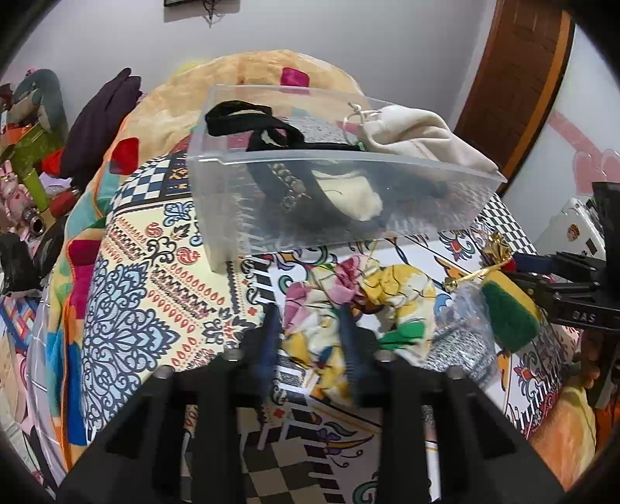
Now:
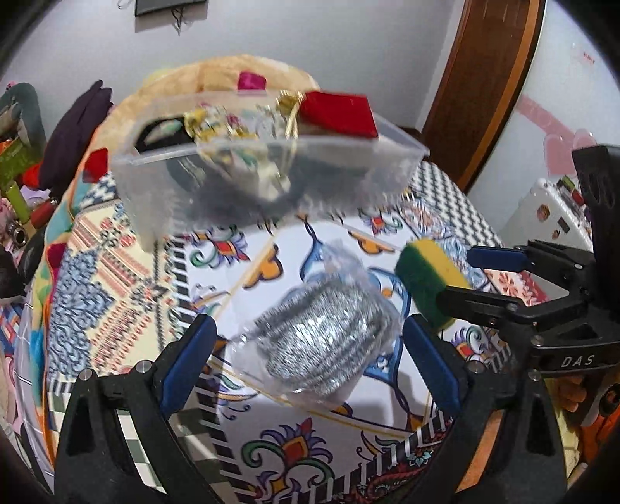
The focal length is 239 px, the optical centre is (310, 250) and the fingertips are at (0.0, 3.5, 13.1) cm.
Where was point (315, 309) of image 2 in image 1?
[450, 344]
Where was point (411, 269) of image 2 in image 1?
[495, 305]
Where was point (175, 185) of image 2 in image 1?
[258, 194]
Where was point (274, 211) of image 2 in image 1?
[363, 232]
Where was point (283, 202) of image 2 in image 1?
[372, 222]
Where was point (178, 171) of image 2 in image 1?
[266, 177]
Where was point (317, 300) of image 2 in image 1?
[451, 336]
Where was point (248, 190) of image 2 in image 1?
[343, 207]
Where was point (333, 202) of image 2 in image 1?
[415, 224]
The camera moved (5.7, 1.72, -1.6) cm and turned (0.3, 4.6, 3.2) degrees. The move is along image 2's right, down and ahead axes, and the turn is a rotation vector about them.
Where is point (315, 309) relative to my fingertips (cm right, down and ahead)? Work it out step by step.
Same point in image 1: (450, 344)
Lens distortion: too large to triangulate
Depth ~ 11.9 cm
Right of the camera = (x - centre x) * depth / focal length = (315 - 310) * 11.9 / 239 = 0.2 cm
Down from the camera = (y - centre y) * depth / focal length = (309 - 250) * 11.9 / 239 = 2.9 cm
From the fingertips = (right, down, depth) - fingertips = (0.2, 2.9, 11.9) - (0.0, 3.5, 13.1) = (0.2, -0.6, -1.2) cm
Between the fingers? yes
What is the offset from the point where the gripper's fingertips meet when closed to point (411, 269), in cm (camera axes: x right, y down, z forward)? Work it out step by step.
Same point in image 1: (495, 305)
Lens distortion: too large to triangulate
Depth ~ 16.4 cm
Right of the camera ~ 7.4 cm
Down from the camera ~ 1.4 cm
From the fingertips = (right, down, depth) - fingertips = (7.4, 1.4, 16.4) - (0.0, 3.5, 13.1) = (7.4, -2.1, 3.3) cm
Between the fingers? no
